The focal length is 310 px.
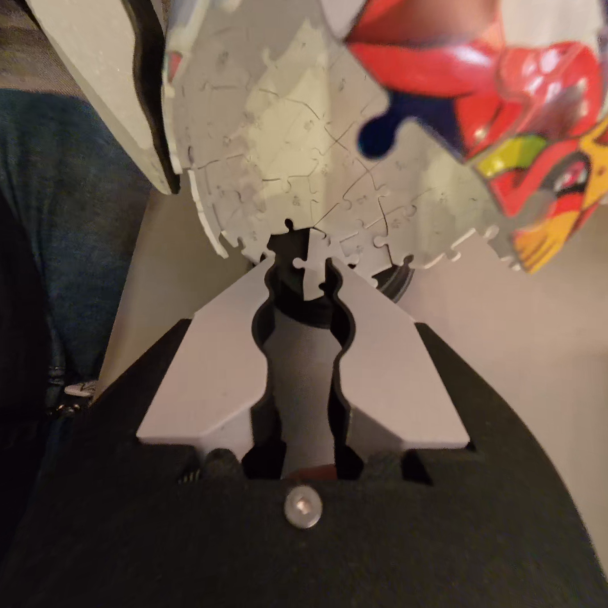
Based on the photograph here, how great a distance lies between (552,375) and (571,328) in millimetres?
27

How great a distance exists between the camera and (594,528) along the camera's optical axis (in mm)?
149

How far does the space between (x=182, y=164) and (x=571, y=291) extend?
0.197 metres

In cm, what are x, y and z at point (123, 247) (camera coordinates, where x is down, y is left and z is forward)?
(-4.0, 12.5, 21.5)

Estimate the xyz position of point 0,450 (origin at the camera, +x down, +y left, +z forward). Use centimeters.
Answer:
(7.4, 15.7, 16.5)

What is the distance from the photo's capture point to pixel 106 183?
0.215 m

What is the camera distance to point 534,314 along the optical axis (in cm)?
16.7

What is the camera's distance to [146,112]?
0.081m

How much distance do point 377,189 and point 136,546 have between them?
0.150 metres

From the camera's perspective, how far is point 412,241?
14.6 centimetres

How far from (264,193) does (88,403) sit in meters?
0.152

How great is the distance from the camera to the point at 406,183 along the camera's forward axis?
0.144 m

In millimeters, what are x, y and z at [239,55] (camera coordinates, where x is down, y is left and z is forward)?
(-85, 22, 102)

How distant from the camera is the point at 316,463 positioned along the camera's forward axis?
0.158 meters

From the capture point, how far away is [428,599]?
0.141 feet

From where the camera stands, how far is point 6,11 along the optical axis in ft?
3.551

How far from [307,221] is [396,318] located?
0.273 feet

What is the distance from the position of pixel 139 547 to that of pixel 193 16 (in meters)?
0.085
